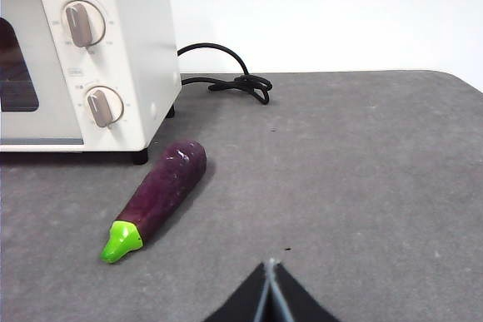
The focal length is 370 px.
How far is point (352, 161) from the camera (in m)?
0.446
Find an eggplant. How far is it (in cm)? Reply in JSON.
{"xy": [176, 172], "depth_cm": 35.3}
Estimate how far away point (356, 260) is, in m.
0.308
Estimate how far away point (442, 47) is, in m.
0.732
